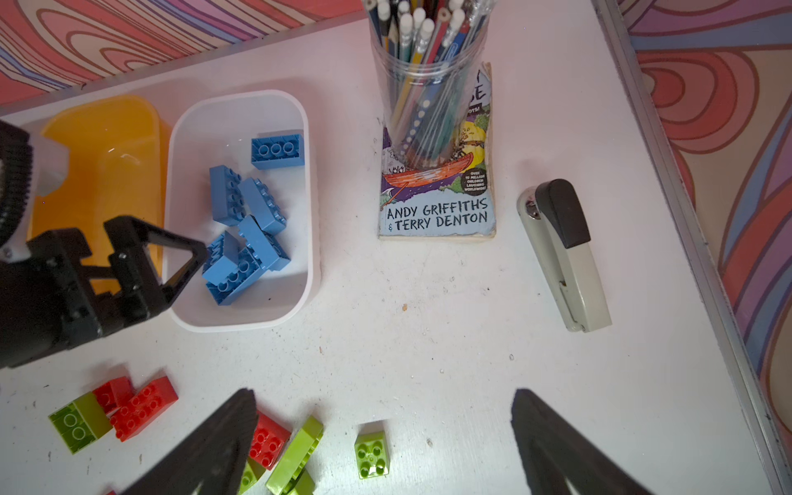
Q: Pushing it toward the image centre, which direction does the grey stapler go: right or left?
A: left
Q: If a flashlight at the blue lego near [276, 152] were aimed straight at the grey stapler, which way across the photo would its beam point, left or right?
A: right
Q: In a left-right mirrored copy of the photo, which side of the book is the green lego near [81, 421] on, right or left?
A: right
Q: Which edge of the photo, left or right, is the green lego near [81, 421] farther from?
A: right
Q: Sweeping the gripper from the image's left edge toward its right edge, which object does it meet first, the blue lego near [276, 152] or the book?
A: the blue lego
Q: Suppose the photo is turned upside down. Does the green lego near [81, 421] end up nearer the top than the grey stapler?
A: yes
